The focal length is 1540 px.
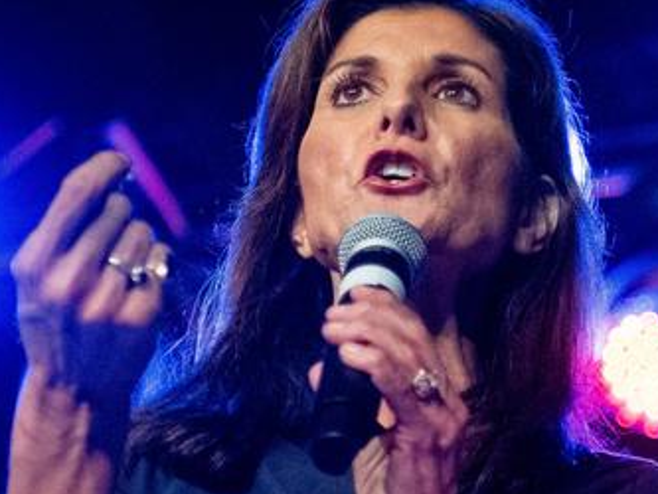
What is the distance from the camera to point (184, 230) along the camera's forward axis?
14.1 feet

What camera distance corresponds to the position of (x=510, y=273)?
90.7 inches

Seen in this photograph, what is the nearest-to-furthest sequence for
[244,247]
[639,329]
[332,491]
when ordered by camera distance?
1. [332,491]
2. [244,247]
3. [639,329]

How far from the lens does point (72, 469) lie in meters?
1.60

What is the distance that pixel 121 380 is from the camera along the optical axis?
5.17 feet

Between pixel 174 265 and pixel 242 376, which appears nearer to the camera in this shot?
pixel 174 265

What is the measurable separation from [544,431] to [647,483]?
0.15 m

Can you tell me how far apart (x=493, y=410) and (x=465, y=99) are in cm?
43

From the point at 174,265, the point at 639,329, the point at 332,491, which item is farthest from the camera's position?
the point at 639,329

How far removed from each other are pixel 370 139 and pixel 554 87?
1.64 ft

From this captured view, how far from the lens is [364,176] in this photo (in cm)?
197

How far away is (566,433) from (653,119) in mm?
2323

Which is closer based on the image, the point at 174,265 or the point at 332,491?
the point at 174,265

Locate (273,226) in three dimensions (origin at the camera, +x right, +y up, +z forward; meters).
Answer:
(-0.08, 0.03, 2.32)

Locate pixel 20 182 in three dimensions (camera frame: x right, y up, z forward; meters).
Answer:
(-0.87, 0.18, 4.33)

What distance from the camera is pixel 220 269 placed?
2.48 meters

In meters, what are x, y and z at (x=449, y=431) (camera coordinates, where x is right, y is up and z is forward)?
(0.13, -0.20, 1.65)

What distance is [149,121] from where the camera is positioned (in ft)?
13.9

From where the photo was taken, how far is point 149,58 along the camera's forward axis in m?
4.19

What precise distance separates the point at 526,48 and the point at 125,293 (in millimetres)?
1078

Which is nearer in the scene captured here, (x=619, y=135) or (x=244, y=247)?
(x=244, y=247)

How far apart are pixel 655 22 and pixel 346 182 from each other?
2274 mm

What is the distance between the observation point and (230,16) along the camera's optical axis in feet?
13.5
